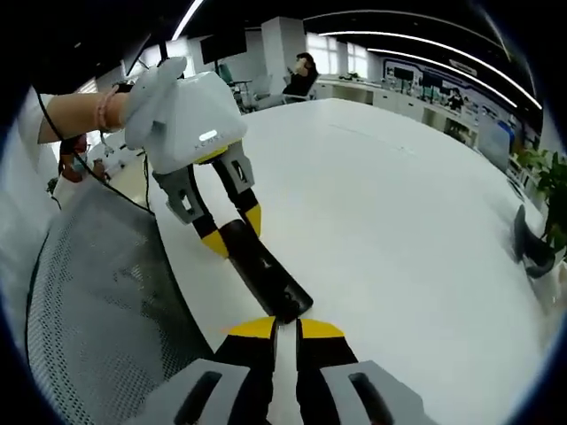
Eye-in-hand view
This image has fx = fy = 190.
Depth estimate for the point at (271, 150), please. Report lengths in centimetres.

43.5 cm

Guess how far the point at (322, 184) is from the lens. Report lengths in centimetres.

32.1 cm

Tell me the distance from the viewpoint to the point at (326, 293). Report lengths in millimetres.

192 mm

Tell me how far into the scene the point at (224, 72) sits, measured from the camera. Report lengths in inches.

50.0 in

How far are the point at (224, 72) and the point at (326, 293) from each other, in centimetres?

197.8 cm

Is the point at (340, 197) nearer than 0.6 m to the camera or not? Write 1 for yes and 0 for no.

1

